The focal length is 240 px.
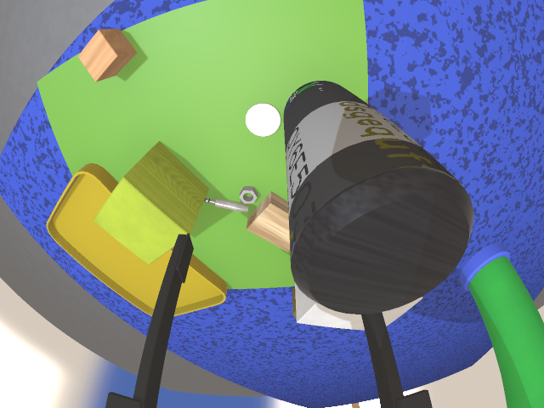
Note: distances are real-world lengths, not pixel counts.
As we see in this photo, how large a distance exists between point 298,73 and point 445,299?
412mm

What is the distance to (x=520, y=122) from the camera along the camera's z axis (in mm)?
145

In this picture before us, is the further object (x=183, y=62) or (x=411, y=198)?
(x=183, y=62)

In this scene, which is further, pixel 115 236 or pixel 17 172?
pixel 17 172

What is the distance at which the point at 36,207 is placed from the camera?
226 millimetres

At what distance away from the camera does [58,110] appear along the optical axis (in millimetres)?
153

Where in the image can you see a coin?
(263,119)

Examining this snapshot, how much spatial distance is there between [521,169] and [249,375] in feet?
2.378

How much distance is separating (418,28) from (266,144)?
5.73 inches

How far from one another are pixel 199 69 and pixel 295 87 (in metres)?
0.067

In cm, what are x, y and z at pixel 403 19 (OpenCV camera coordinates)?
(9.0, -12.6, 11.7)

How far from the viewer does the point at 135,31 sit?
4.89 inches

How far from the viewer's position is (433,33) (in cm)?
11.9

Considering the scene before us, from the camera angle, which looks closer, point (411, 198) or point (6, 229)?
point (411, 198)

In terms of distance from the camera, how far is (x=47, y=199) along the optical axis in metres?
0.217

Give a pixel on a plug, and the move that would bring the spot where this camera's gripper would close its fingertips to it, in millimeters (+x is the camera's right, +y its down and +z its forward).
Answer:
(228, 205), offset (-34, -22, 58)

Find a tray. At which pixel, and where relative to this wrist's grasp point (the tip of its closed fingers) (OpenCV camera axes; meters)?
[116,257], offset (-0.193, 0.046, 0.117)

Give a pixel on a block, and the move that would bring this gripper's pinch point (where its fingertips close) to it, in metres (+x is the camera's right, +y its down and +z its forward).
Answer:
(271,221), offset (0.003, -0.009, 0.053)

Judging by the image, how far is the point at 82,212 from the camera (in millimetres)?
220

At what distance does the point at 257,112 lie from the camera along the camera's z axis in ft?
0.530

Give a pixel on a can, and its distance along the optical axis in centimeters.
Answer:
(366, 205), 4.5 centimeters

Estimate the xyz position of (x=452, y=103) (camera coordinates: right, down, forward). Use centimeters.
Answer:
(14.6, -8.1, 14.8)

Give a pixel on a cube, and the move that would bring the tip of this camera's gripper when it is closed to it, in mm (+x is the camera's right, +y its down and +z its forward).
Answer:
(153, 205), offset (-71, -22, -4)
